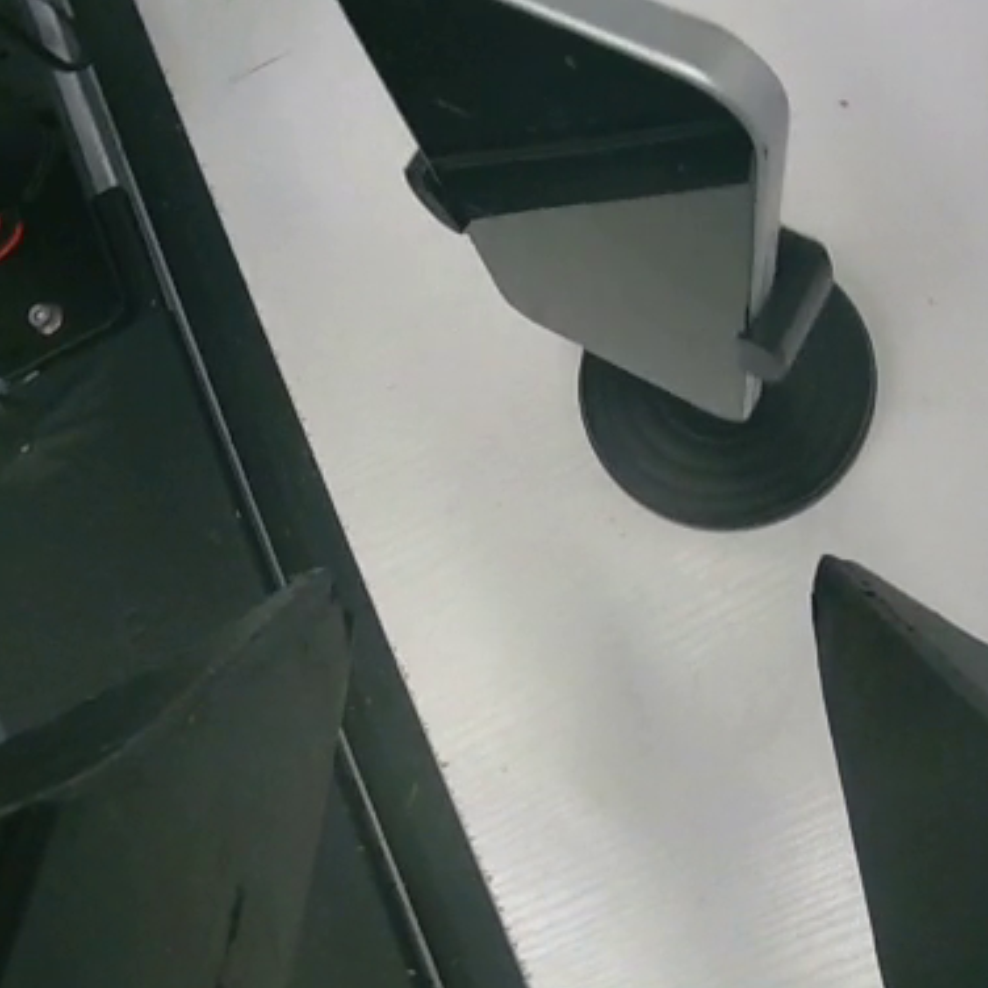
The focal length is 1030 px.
Project the fingertip-to-black strip seen at [484, 981] vector onto the approach axis: how long is it, in millimeters?
12 mm
side-to-side offset of the black strip seen at [484, 981] from fingertips
(in millimeters)
37 mm to the left
